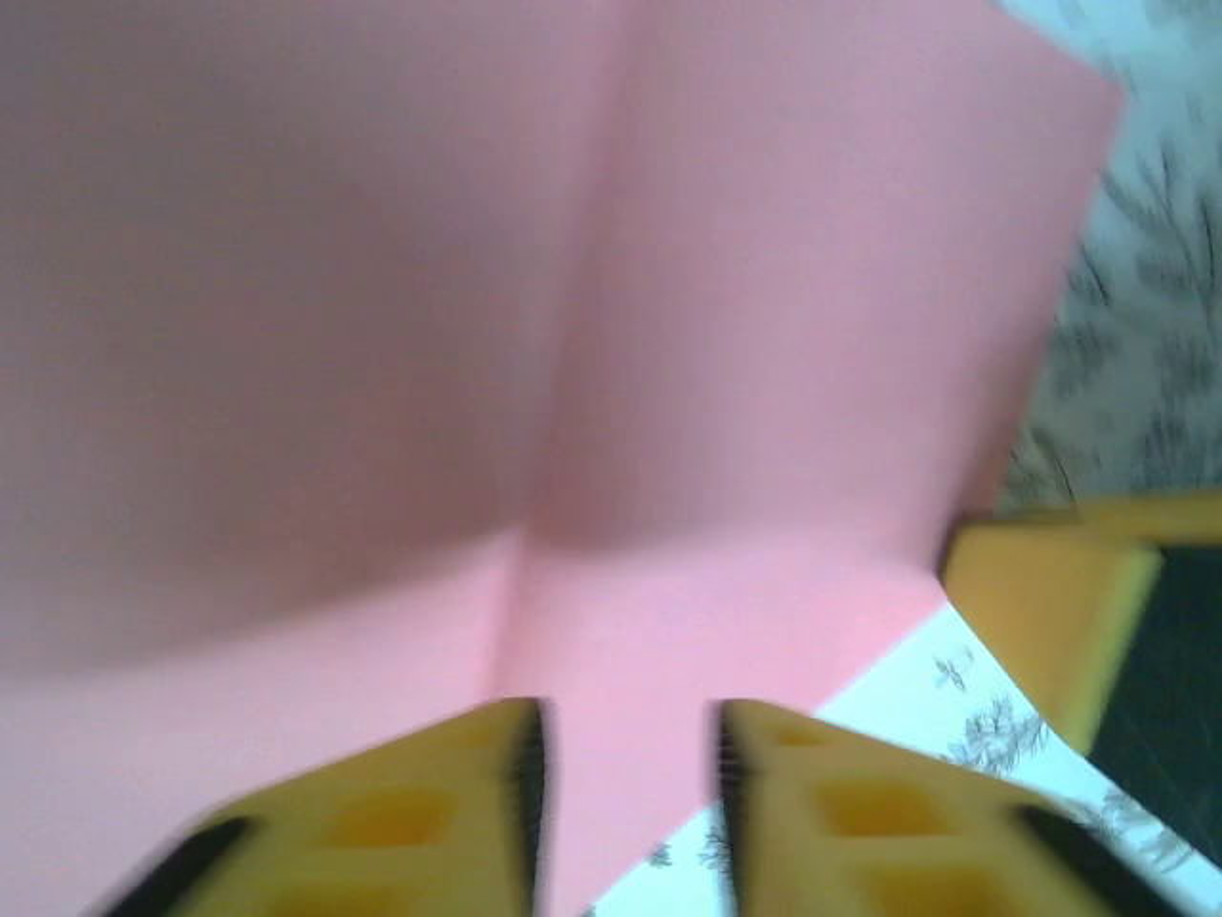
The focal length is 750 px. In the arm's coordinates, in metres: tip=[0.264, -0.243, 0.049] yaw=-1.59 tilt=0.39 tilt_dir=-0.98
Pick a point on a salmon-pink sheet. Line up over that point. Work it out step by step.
Salmon-pink sheet: pixel (468, 352)
Where the gripper would land: (561, 614)
Offset right in the image ~ -0.013 m
Offset up in the image ~ 0.046 m
Image right, in the arm's axes = (cos(yaw), sin(yaw)) = (cos(-1.59), sin(-1.59)) = (-0.019, -1.000)
Image up, in the arm's axes = (-sin(yaw), cos(yaw)) = (1.000, -0.019)
Move = offset right * image right + offset up * image up = -0.013 * (-0.019, -1.000) + 0.046 * (1.000, -0.019) = (0.046, 0.012) m
Goal = tip + move = (0.264, -0.243) + (0.046, 0.012) = (0.310, -0.231) m
Length of the move = sqrt(0.046**2 + 0.012**2) = 0.048 m
Lined up already (within 0.02 m)? 0.048 >= 0.02, so no
